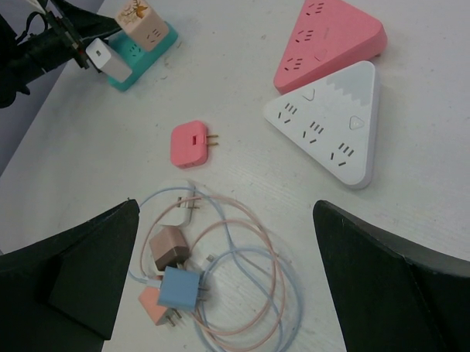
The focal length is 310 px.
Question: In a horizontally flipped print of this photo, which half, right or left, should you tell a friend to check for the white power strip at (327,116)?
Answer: left

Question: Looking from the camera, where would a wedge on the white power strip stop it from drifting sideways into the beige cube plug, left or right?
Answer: left

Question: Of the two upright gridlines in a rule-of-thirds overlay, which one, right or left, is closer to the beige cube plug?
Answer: left

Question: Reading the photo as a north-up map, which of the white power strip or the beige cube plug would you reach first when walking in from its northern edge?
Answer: the beige cube plug

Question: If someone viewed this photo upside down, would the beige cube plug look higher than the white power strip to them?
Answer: no

